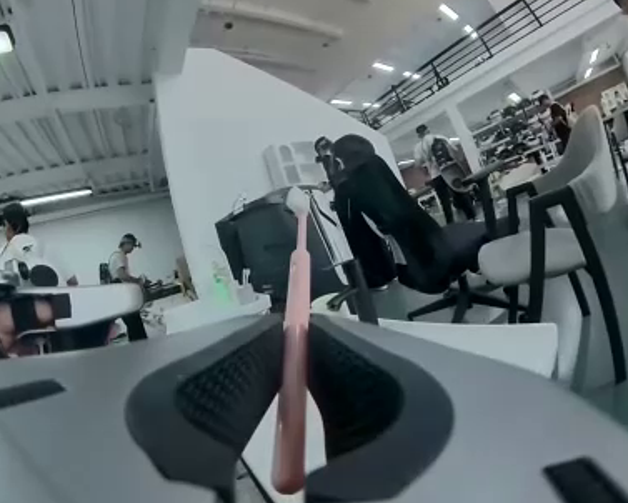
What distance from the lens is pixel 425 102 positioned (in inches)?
189.30

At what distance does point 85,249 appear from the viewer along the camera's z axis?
11.154ft

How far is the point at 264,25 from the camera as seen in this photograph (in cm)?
426.2

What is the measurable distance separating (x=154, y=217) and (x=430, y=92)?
665.7 cm

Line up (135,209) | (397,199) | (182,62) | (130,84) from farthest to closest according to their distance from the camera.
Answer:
1. (135,209)
2. (130,84)
3. (182,62)
4. (397,199)

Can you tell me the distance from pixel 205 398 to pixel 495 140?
20.225 feet

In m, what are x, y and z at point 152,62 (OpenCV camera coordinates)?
(-1.438, -1.589, 1.545)

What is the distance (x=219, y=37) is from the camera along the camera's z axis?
4.16 metres

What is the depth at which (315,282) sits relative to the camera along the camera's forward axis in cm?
166.6

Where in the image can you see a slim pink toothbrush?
[294, 338]

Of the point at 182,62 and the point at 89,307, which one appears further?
the point at 182,62

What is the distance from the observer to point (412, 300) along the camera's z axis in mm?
1777

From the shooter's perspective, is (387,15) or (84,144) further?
(387,15)

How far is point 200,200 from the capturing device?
1746mm

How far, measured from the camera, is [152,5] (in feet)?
3.33

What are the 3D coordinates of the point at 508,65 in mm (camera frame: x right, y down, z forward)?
(3872, -3309, 3292)

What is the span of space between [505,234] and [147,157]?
4.43 m

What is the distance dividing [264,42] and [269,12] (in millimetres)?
895
